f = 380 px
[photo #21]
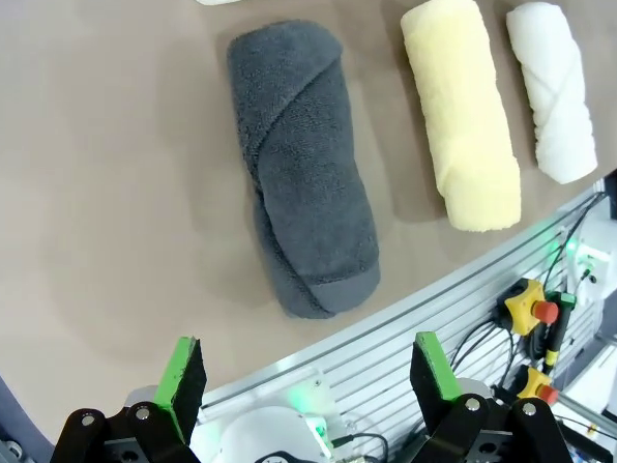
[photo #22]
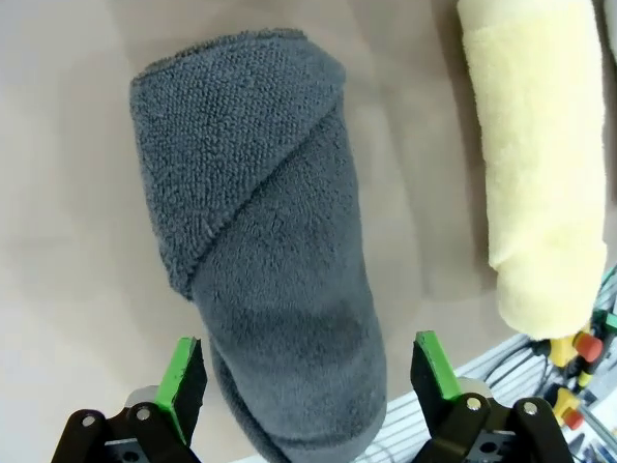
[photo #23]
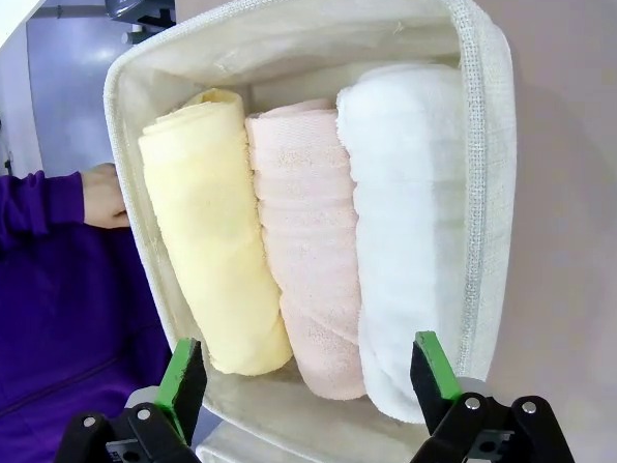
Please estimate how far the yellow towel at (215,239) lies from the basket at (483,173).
Approx. 0.172 meters
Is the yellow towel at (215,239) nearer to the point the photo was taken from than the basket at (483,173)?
No
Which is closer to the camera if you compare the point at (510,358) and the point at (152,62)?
The point at (152,62)
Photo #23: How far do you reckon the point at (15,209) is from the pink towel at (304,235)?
Approx. 0.402 meters
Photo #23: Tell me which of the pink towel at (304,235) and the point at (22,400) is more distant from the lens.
The point at (22,400)
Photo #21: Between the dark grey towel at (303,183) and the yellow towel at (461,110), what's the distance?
Approx. 0.159 meters
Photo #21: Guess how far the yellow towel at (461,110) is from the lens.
Approx. 0.290 meters
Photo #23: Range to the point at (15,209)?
Approx. 0.376 meters
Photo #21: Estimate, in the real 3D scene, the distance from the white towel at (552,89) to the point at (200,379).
Approx. 0.434 meters
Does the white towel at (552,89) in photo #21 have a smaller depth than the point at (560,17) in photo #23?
No
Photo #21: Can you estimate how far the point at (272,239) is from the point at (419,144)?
Approx. 0.180 meters
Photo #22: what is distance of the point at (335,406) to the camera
Approx. 0.158 meters
